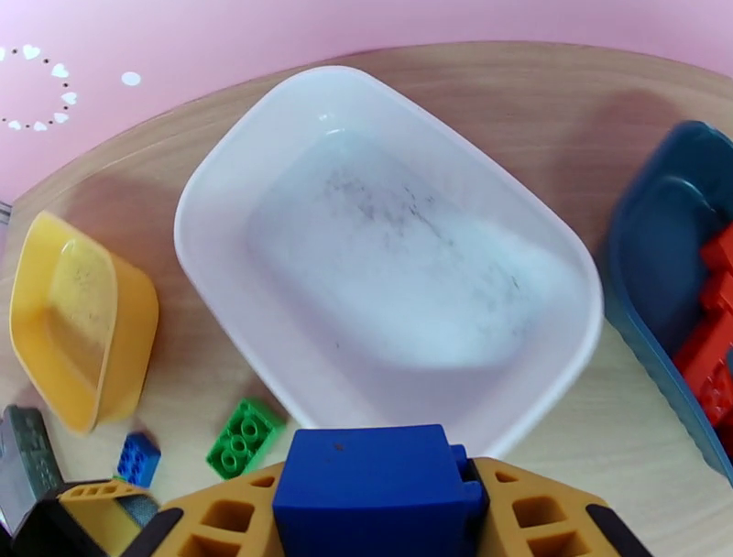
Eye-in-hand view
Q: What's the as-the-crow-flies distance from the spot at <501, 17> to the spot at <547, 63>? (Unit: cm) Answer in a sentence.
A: Going straight from the spot at <501, 17> to the spot at <547, 63> covers 5.4 cm.
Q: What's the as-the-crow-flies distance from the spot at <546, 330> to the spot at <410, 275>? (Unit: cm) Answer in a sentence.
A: Going straight from the spot at <546, 330> to the spot at <410, 275> covers 9.3 cm.
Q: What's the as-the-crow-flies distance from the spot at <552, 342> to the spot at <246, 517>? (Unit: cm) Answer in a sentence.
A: Going straight from the spot at <552, 342> to the spot at <246, 517> covers 17.6 cm.
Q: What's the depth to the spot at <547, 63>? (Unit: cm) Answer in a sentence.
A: From where the picture was taken, the spot at <547, 63> is about 25.1 cm away.
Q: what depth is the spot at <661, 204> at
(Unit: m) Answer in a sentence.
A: Measured from the camera, the spot at <661, 204> is 0.215 m away.
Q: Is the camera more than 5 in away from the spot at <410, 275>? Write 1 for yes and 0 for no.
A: 1
